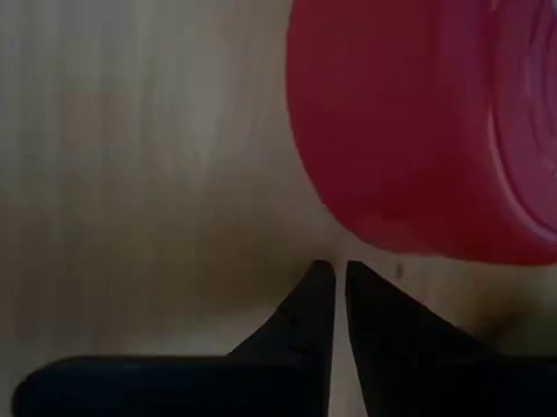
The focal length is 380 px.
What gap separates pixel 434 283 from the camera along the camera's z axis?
135 millimetres

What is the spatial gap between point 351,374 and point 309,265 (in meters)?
0.044

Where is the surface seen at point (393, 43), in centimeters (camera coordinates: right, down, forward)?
(2.4, -3.4, 7.5)

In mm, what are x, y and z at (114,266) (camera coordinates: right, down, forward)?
(-37, 13, 87)

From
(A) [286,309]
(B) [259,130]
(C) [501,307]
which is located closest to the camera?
(A) [286,309]

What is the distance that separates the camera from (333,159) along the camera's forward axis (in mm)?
96

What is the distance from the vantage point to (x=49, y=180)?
0.082m

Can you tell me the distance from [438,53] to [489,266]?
0.363 feet

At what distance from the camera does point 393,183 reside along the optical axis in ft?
0.282

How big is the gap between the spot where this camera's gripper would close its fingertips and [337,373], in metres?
0.037

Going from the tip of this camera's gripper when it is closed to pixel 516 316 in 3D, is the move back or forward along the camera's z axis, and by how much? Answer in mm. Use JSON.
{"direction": "forward", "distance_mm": 51}

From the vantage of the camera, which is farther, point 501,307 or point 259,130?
point 501,307

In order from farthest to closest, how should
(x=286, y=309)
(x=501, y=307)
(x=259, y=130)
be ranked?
1. (x=501, y=307)
2. (x=259, y=130)
3. (x=286, y=309)

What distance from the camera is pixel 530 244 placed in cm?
7.9

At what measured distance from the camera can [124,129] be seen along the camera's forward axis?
86mm

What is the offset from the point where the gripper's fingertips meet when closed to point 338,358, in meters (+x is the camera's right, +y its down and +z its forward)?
(0.000, 0.029, 0.012)

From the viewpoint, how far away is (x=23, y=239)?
0.265 feet

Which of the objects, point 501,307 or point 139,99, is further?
point 501,307

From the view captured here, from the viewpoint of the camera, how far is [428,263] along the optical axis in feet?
0.433

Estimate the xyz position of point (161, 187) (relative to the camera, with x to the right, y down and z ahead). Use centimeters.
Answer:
(-2.7, -0.5, 9.0)

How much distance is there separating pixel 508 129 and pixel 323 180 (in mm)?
47

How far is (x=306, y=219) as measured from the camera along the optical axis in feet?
0.352

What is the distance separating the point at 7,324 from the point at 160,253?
0.108ft

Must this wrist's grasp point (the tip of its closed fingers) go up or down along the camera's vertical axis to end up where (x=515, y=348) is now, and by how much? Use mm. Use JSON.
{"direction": "down", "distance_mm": 37}

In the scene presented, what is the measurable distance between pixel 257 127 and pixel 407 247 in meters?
0.053

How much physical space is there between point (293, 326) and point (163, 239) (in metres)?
0.041

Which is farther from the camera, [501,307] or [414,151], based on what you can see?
[501,307]
